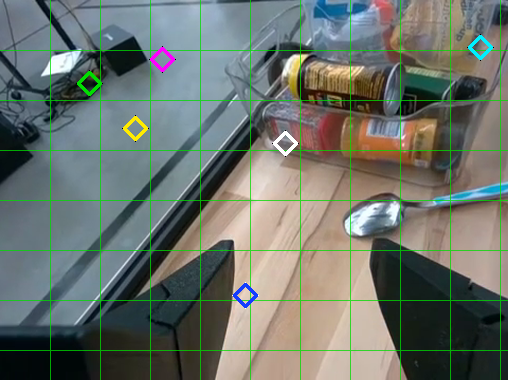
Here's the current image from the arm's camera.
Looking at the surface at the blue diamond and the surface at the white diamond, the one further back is the surface at the white diamond.
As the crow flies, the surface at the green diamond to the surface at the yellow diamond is 90 cm.
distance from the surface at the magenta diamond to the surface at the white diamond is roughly 281 cm
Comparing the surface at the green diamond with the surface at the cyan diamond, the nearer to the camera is the surface at the cyan diamond.
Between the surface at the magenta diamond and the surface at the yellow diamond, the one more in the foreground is the surface at the yellow diamond.
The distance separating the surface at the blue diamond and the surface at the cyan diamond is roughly 39 cm.
